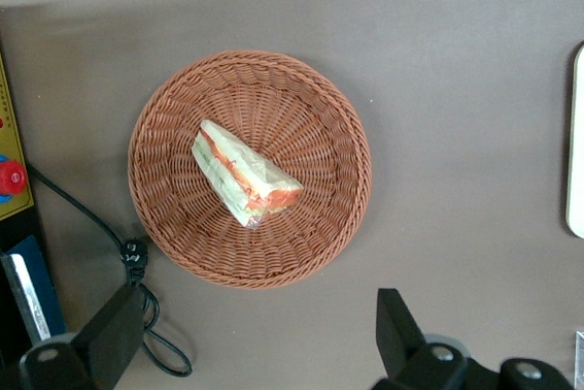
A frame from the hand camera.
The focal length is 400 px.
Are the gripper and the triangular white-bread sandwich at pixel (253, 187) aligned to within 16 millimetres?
nope
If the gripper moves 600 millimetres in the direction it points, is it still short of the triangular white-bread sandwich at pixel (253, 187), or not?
nope
